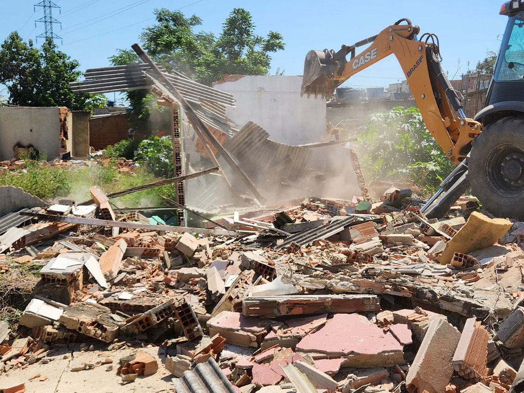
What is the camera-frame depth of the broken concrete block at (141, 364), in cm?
403.5
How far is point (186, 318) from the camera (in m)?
4.50
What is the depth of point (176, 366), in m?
3.95
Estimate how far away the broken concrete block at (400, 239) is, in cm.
638.3
